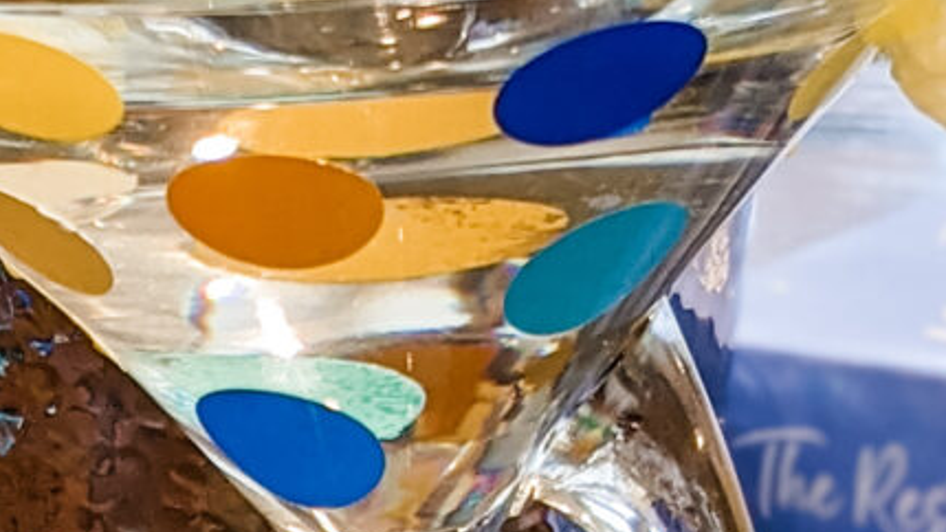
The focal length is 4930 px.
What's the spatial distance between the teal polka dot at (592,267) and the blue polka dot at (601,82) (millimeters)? ~22 mm
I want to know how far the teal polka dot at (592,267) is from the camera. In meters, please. ~0.364 m
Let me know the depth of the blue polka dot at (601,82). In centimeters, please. ~34.5 cm
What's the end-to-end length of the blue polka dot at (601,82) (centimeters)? ~1.6 cm
